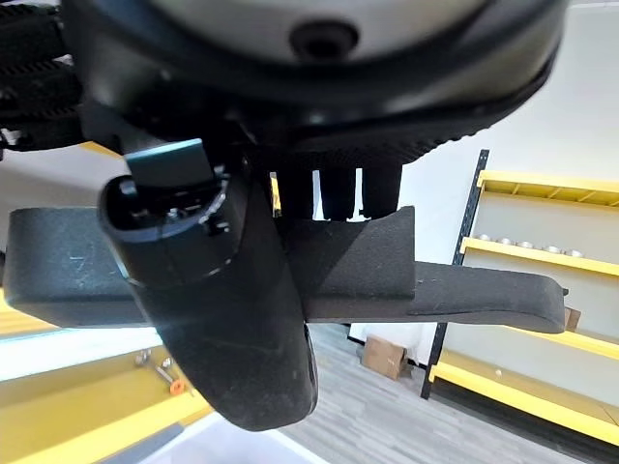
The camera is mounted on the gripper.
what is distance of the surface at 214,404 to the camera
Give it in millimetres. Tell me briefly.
Depth: 92 mm.
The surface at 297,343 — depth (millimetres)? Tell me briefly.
Somewhere near 84 mm.
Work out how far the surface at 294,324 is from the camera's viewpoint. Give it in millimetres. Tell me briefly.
Estimated at 82 mm.
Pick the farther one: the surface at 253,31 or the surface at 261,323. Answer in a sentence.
The surface at 261,323 is the more distant one.
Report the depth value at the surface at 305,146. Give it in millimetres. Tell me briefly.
Looks like 62 mm.
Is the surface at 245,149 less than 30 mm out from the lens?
no
